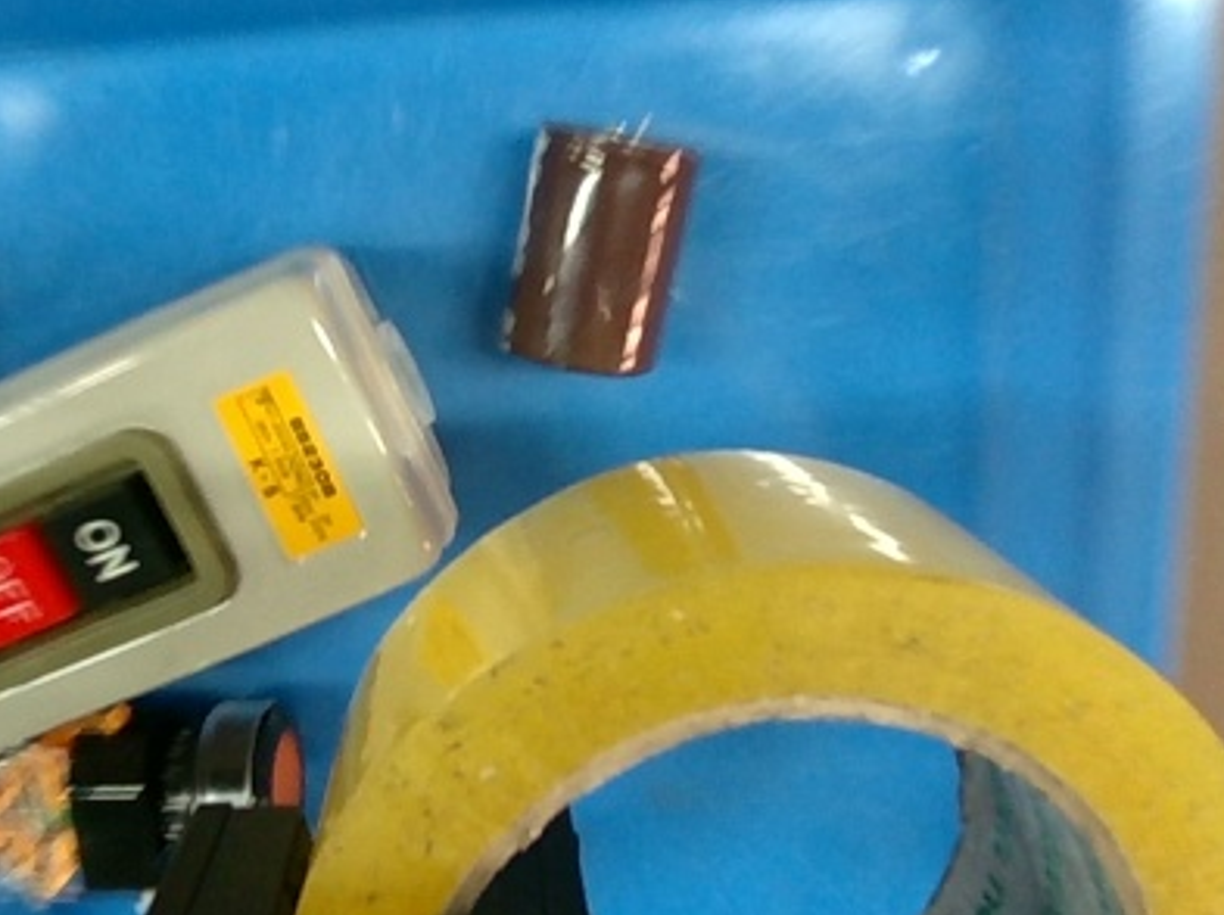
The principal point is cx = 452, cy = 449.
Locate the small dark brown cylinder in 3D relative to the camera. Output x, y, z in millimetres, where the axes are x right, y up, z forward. (25, 35, 215)
